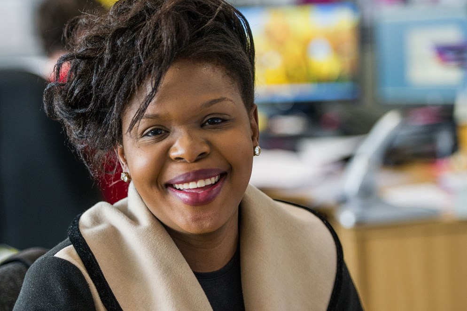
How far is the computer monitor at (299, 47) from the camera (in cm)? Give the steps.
Edge pixels: (240, 10), (356, 10)
Physical span ~ 25.8 cm
Span in the image = 356 - 240 = 116 px
Focal length ~ 1320 px
Depth = focal length * physical span / span in the image = 1320 * 25.8 / 116 = 293.6 cm
